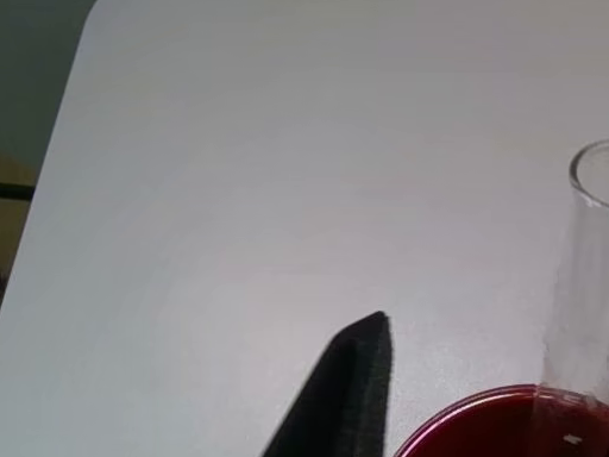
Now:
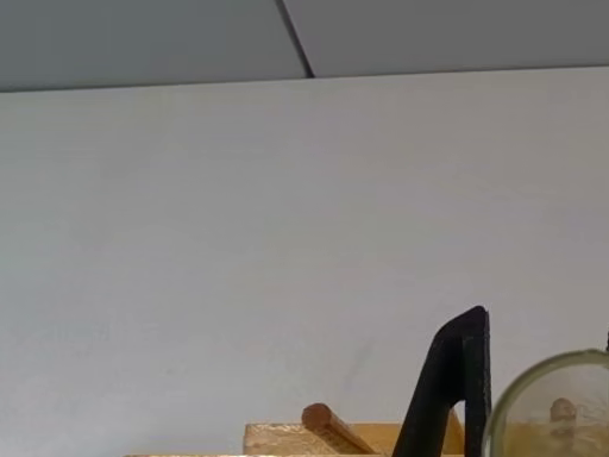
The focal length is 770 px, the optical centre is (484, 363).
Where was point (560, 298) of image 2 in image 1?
out of view
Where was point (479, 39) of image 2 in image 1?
out of view
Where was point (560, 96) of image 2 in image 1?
out of view
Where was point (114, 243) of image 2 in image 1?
out of view
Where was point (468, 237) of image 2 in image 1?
out of view
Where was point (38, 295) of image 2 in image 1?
out of view
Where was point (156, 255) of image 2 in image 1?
out of view
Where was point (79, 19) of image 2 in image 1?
out of view
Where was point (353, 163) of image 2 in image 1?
out of view
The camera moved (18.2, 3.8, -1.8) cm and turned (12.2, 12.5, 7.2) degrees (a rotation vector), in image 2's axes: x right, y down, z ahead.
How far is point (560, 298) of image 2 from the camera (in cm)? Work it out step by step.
In image 1: out of view, so can't triangulate
Depth ≈ 28.3 cm
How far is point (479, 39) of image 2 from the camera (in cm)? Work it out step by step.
In image 1: out of view, so can't triangulate
Depth ≈ 30.8 cm
